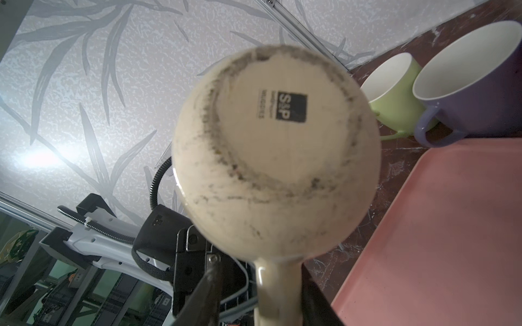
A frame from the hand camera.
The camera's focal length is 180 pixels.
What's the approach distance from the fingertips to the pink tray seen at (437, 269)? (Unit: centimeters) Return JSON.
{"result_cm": 6.4}
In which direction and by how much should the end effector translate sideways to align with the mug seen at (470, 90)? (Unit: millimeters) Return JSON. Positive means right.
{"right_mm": 218}
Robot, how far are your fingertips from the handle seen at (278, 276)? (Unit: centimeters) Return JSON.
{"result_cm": 3.0}
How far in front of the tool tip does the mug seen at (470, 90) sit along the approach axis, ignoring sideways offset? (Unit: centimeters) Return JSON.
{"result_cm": 13.1}
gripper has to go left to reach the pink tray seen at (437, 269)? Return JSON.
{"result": false}
